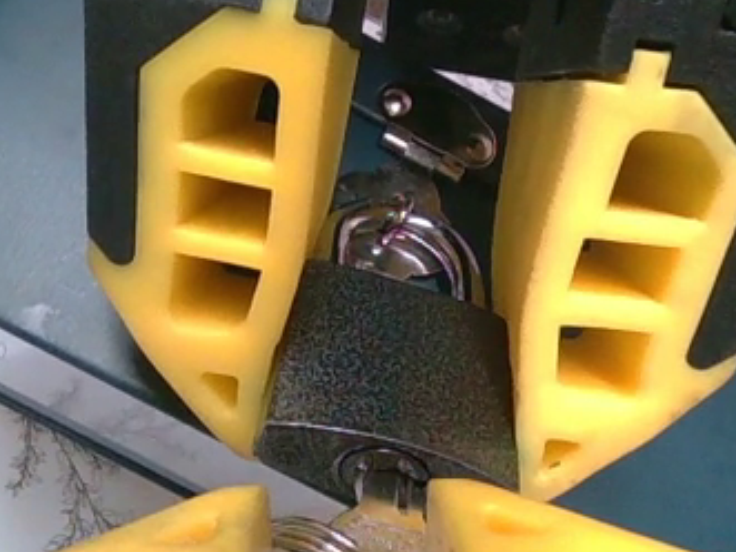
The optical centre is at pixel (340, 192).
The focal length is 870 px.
Suppose the camera sits at the origin with axes x right, y up, z backward. Where, in meters, is the padlock?
Answer:
0.006, -0.020, -0.105
How is the key positioned relative to the camera? Give its x, y, z in meters, where the axes are x right, y up, z backward.
Answer:
0.006, -0.041, -0.099
